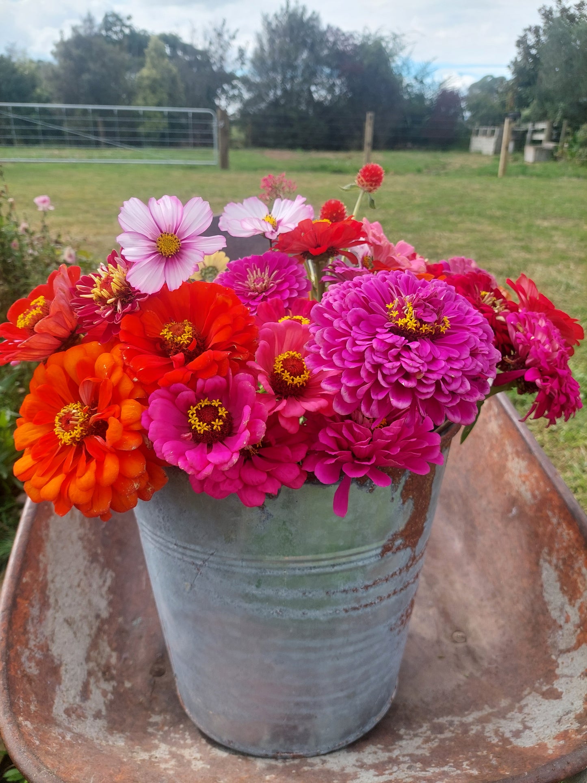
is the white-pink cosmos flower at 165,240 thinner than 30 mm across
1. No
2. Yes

1

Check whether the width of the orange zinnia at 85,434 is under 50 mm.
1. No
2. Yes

1

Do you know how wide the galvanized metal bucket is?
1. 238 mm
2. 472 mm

1

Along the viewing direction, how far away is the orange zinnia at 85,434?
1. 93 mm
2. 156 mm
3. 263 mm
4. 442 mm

4

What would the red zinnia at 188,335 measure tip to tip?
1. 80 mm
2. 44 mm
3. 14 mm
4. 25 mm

1

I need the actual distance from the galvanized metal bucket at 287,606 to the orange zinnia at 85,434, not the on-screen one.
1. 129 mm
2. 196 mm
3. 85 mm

2

